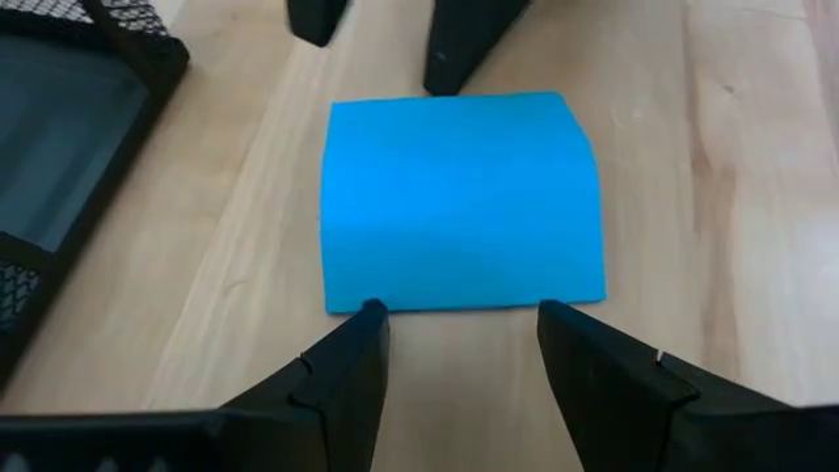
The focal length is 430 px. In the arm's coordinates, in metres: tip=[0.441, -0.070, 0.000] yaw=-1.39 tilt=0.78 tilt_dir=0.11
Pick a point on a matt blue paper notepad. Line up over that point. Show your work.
Matt blue paper notepad: pixel (462, 230)
Spot straight below the gripper: (459, 320)
Error right in the image ~ 0.000 m
Error up in the image ~ 0.020 m
Image right, in the arm's axes = (cos(yaw), sin(yaw)) = (cos(-1.39), sin(-1.39)) = (0.180, -0.984)
Image up, in the arm's axes = (-sin(yaw), cos(yaw)) = (0.984, 0.180)
Move = error right * image right + error up * image up = 0.000 * (0.180, -0.984) + 0.020 * (0.984, 0.180) = (0.020, 0.004) m
Goal = tip + move = (0.441, -0.070) + (0.020, 0.004) = (0.461, -0.066) m
Length of the move = sqrt(0.020**2 + 0.004**2) = 0.02040 m
Lined up already (within 0.02 m)? 0.02040 >= 0.02, so no
